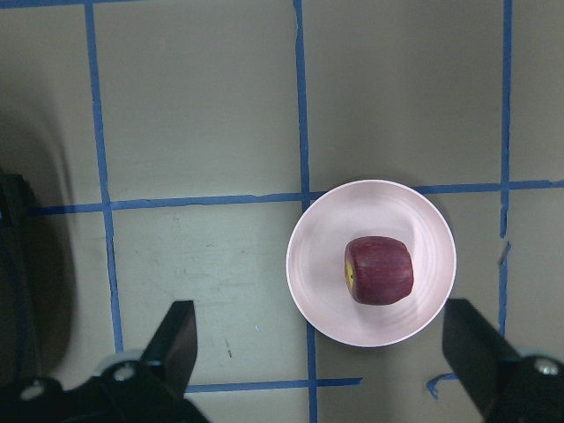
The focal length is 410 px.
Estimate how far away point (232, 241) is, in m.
0.50
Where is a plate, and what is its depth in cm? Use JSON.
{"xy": [373, 207], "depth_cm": 49.0}
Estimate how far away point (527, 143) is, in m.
0.49
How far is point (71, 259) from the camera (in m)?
0.50
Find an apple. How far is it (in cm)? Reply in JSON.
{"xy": [379, 268], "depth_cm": 42.2}
